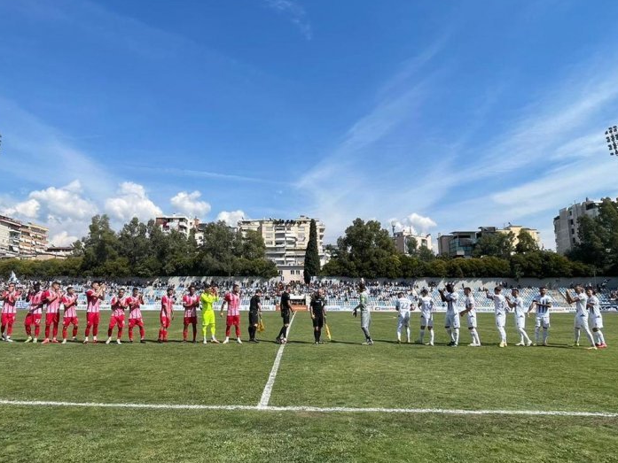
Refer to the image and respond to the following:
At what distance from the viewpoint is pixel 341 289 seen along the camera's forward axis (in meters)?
60.9

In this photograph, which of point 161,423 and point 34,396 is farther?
point 34,396

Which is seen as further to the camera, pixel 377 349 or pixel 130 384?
pixel 377 349

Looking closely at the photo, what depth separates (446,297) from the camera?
15.3m

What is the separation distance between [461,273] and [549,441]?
6572 cm

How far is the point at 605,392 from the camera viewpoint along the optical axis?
26.5 feet

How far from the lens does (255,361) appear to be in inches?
450

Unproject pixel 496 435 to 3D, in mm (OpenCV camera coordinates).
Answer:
(2531, 2753, 5610)

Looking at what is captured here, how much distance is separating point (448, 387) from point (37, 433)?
23.1ft

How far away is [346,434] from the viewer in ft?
18.4

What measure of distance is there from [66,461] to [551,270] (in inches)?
2808

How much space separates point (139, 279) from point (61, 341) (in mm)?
58865

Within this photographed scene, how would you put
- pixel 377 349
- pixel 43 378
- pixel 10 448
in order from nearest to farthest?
pixel 10 448 < pixel 43 378 < pixel 377 349

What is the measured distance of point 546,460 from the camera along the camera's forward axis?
480 centimetres

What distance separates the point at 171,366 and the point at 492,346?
11.1 meters

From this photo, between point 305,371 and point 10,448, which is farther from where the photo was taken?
point 305,371

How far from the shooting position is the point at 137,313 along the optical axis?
15469 mm

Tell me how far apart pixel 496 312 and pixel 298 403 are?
35.8ft

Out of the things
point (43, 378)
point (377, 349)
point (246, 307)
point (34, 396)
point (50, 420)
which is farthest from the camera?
point (246, 307)

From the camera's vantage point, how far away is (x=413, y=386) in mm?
8484

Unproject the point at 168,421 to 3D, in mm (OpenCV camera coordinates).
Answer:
(-2053, 2784, 6105)

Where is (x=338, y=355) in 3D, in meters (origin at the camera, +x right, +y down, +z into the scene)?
(0.88, 3.75, 12.59)

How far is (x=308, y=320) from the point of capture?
95.6ft
